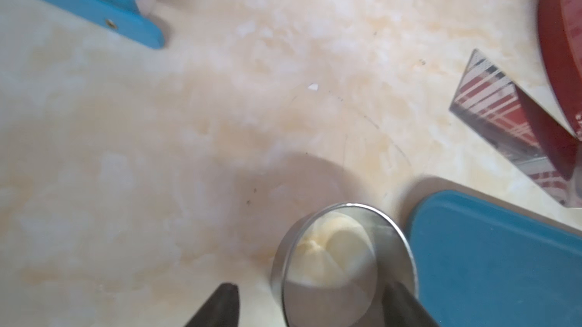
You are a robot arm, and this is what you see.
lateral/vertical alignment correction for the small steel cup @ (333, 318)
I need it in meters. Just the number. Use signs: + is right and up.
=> (+0.014, -0.056)
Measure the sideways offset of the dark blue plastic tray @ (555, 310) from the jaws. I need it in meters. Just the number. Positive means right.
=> +0.176
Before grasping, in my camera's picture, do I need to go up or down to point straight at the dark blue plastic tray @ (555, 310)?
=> down
